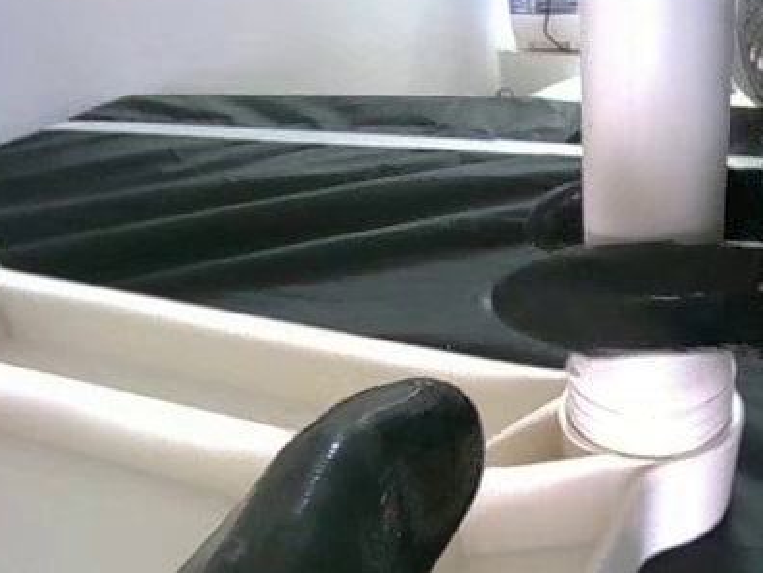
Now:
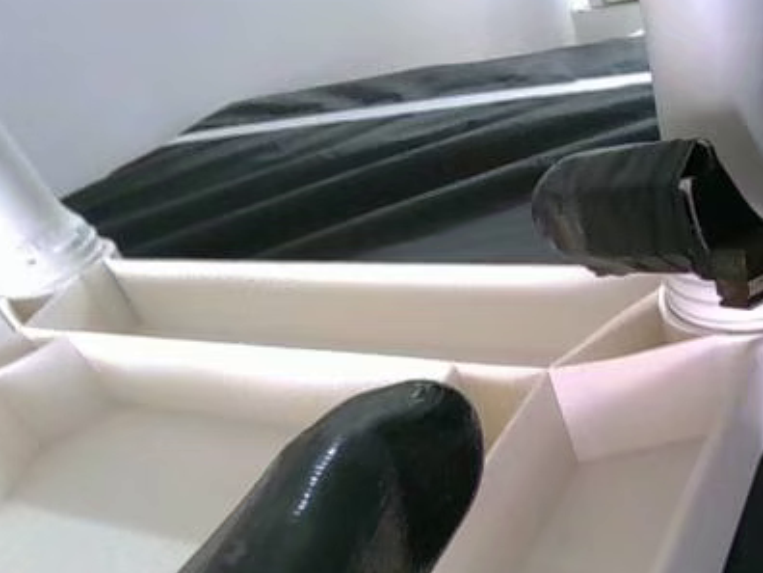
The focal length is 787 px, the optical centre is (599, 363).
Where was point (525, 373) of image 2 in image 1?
hidden
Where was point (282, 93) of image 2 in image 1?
[188, 96]
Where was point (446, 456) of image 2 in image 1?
on the gripper
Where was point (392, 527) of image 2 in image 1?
on the gripper
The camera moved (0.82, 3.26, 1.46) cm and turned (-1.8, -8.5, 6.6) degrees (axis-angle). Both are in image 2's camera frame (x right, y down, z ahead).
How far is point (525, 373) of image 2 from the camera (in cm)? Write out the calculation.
In image 1: hidden, so can't triangulate
Depth ≈ 23.4 cm
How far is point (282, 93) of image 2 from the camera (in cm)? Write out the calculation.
In image 1: (188, 96)
Lens distortion: small
Without the rotation = (188, 96) rotated by (1.8, 8.5, -6.6) degrees = (296, 127)
Disparity in y = 127 - 93 = 34 px
Pixels from centre = 127 - 363 = -236 px
Depth = (focal length · move down - pixels from centre · move ahead) / disparity = (787 · 3.26 - (-236) · 1.46) / 34 = (2565.62 - (-344.56)) / 34 = 2910.18 / 34 = 85.6 cm
